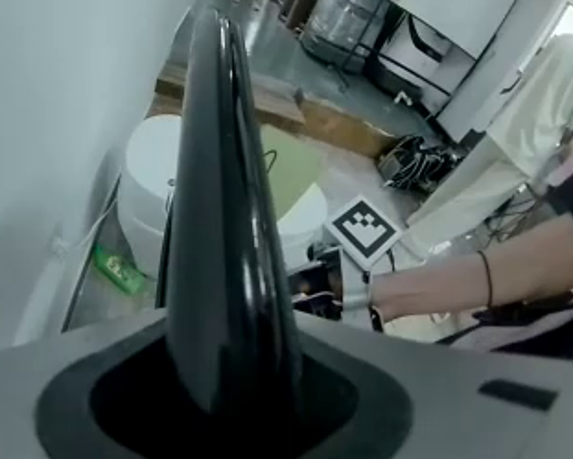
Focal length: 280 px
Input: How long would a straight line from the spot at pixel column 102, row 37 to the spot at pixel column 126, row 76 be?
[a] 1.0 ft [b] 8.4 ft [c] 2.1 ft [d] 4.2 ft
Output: [a] 1.0 ft
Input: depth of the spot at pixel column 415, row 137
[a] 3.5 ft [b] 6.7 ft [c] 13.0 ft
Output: [b] 6.7 ft
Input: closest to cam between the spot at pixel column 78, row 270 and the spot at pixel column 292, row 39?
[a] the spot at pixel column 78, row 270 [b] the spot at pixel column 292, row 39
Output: [a] the spot at pixel column 78, row 270
